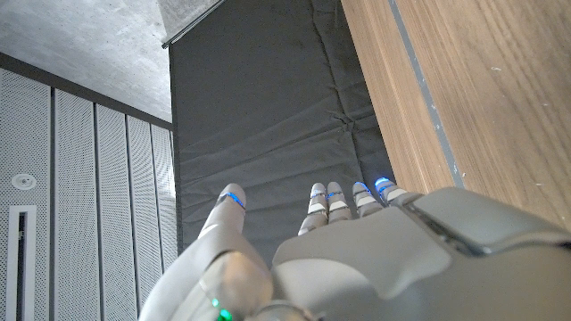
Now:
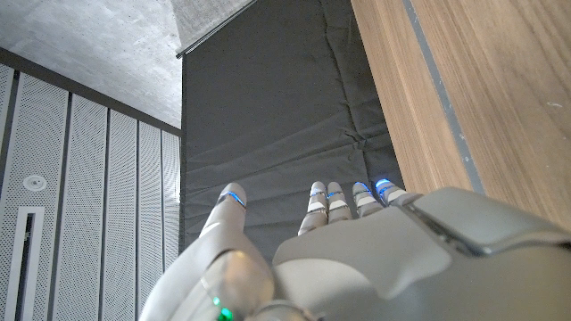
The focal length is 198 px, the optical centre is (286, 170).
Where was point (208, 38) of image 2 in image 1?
[194, 26]
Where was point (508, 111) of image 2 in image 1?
[466, 78]
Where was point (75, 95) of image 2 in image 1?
[57, 90]
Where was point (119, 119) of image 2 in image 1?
[106, 114]
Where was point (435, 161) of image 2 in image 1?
[414, 133]
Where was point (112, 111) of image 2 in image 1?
[98, 105]
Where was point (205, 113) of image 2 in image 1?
[196, 103]
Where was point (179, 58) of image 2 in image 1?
[165, 48]
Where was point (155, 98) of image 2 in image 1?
[142, 91]
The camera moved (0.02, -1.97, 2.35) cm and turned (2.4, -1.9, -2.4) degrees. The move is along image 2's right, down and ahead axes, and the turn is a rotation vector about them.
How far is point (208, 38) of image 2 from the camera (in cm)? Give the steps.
In image 1: (194, 26)
Lens distortion: small, but non-square pixels can throw off triangulation
Depth ≈ 105.9 cm
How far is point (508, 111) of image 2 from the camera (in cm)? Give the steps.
In image 1: (466, 78)
Lens distortion: small, but non-square pixels can throw off triangulation
Depth ≈ 15.0 cm
